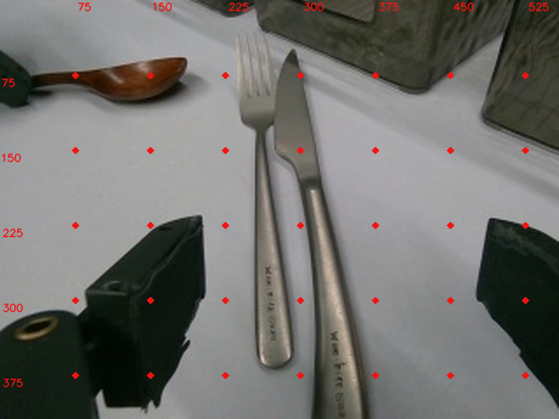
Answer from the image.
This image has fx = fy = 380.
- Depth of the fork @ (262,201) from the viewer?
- 17.6 cm
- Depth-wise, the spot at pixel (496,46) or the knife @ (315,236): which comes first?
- the knife @ (315,236)
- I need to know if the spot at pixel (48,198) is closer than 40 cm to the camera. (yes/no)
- yes
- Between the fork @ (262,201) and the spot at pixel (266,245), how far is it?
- 2.4 cm
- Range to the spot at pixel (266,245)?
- 16.2 cm
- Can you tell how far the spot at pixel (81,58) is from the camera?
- 29.7 cm
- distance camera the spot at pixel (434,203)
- 16.3 cm
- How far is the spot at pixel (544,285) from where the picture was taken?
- 6.9 cm
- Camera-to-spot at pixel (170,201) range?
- 18.7 cm
